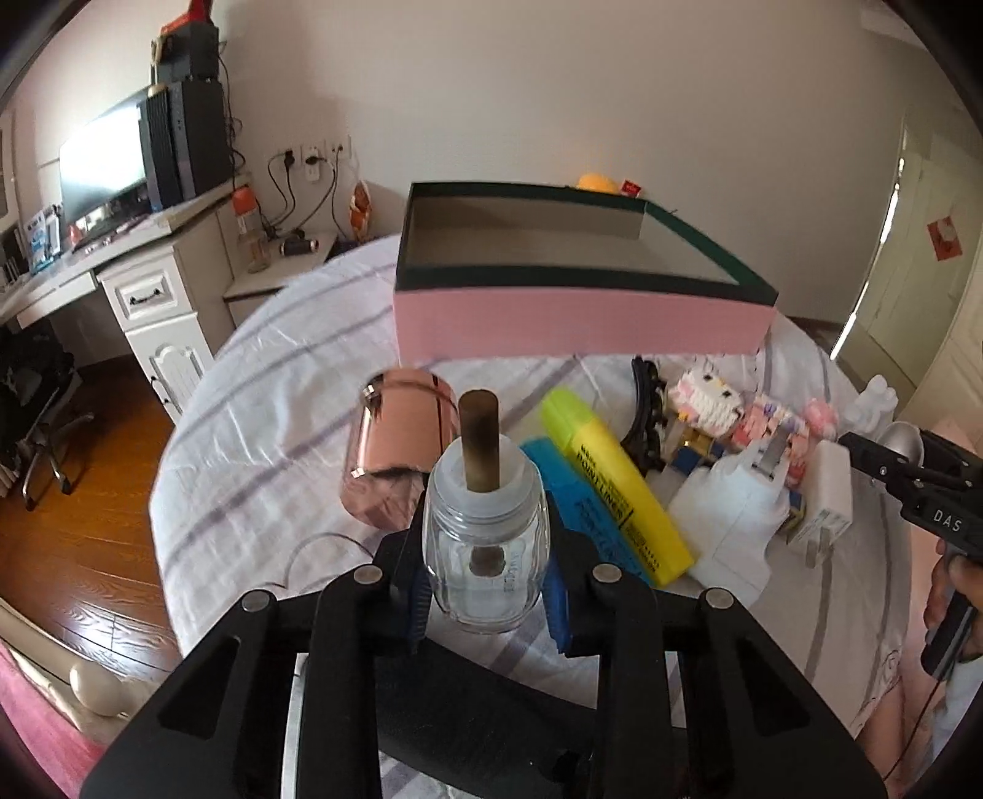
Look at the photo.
Input: will need to grip the yellow highlighter, how wide is it
I need it in centimeters. Return JSON.
Output: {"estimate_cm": 1.8}
Input: What depth does the camera see the yellow highlighter at (centimeters)? Return JSON.
Output: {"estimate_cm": 15.7}
